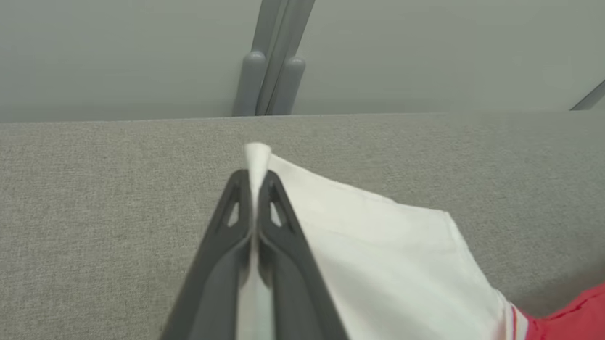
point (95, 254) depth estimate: 19.2 centimetres
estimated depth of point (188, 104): 62.0 centimetres
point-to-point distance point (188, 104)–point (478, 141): 45.6 centimetres
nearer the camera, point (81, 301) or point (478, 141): point (81, 301)
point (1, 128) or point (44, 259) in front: point (44, 259)
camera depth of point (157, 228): 21.5 centimetres
